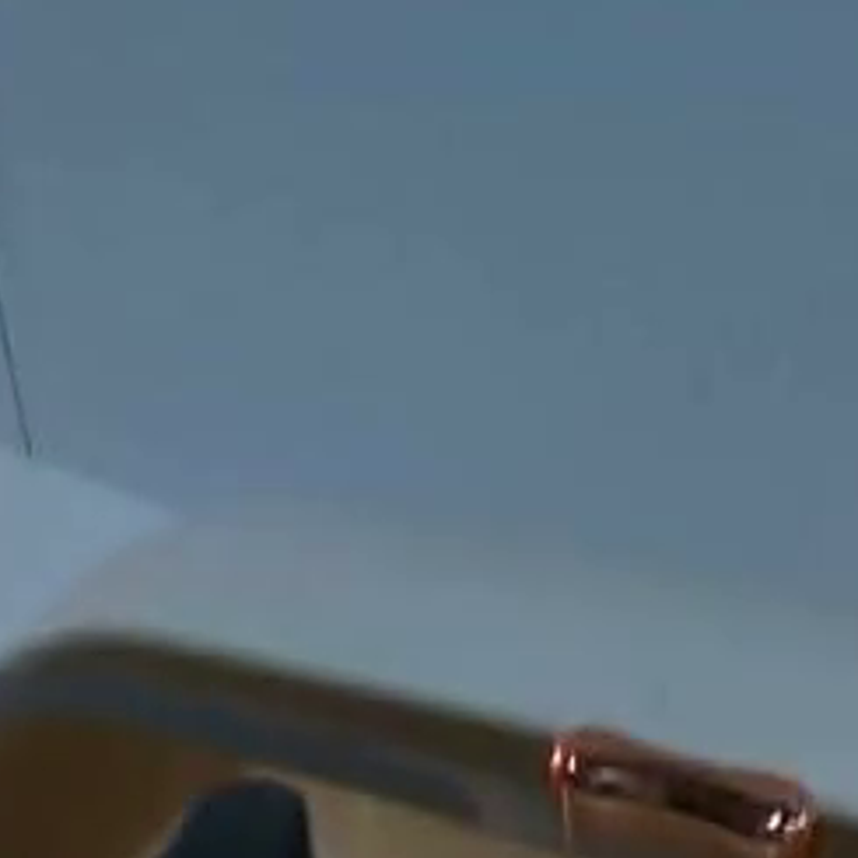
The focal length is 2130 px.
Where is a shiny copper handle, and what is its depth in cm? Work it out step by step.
Position in the image: (635, 800)
Endpoints: (551, 780), (813, 845)
Size in the image = √((813 − 551)² + (845 − 780)²) = 270 px
Physical size ≈ 4.7 cm
Depth = focal length × physical size / size in the image = 2130 × 4.7 / 270 = 37.1 cm
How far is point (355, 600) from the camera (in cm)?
42.1
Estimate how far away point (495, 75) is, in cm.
64.1
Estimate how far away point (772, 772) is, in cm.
36.2
